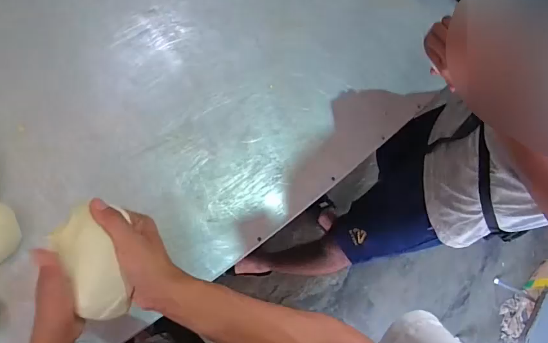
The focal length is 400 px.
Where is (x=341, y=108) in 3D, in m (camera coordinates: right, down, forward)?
(0.122, -0.110, 0.692)

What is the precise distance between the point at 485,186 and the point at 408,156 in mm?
195

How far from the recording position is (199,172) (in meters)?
0.553

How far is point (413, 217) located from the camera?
755mm

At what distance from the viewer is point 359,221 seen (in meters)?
0.888

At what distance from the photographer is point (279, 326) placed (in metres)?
0.355

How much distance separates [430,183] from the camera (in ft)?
2.347

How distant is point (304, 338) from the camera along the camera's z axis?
353 millimetres

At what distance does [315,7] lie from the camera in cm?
74.7

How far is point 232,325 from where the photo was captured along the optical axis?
1.165ft

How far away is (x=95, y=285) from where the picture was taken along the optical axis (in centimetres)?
32.9

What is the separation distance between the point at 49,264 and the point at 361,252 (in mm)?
703

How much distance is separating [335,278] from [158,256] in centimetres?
118.8

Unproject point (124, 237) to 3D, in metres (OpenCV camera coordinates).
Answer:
(-0.138, 0.061, 0.345)

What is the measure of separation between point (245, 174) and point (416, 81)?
1.467 feet

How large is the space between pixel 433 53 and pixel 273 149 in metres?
0.291

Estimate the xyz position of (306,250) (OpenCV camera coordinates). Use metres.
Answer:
(0.095, 0.214, 1.082)
